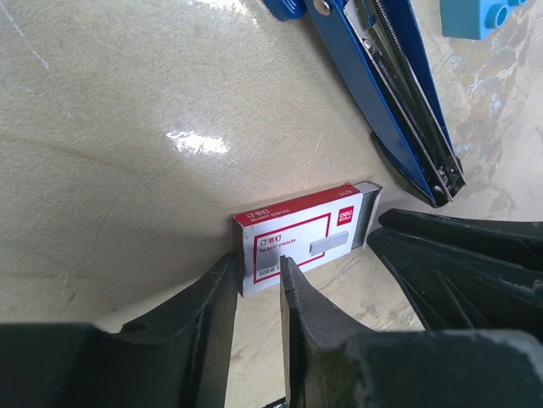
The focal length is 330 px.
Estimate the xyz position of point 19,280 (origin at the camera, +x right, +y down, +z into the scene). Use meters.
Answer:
(-0.082, 0.023, 0.104)

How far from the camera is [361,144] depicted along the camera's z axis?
166 mm

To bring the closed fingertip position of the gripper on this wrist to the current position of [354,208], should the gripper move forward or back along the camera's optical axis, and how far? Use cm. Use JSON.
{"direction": "forward", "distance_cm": 2.1}

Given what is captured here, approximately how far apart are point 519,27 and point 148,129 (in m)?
0.223

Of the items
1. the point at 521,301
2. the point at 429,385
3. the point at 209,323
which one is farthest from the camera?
the point at 521,301

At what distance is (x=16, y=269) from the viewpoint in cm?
10.2

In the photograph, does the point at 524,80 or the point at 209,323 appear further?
the point at 524,80

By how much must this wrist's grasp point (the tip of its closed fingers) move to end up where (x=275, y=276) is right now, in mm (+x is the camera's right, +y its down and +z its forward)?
(7, 9, 11)

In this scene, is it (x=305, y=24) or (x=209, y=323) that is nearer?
(x=209, y=323)

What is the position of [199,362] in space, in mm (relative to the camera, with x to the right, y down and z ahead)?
(-18, 35, 75)

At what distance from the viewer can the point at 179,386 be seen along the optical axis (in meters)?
0.059

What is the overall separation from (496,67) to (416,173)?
0.338ft

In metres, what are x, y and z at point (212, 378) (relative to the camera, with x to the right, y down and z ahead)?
(-0.018, 0.048, 0.091)

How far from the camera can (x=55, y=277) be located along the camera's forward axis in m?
0.111

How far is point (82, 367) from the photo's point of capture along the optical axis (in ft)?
0.114

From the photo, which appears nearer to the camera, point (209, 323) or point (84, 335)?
point (84, 335)

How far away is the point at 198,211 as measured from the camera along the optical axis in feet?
0.427

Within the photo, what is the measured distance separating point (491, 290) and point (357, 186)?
0.077m

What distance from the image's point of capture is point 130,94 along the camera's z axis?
0.098 metres

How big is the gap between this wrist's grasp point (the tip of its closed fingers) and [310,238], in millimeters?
28

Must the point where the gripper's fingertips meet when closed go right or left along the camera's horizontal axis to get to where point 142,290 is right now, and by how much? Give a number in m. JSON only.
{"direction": "left", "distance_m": 0.046}

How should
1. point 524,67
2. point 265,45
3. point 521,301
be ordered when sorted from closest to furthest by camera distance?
point 265,45
point 521,301
point 524,67

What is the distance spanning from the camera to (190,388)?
6.7cm

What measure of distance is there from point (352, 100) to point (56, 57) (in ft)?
0.366

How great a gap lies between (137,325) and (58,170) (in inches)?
2.18

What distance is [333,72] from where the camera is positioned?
5.32 inches
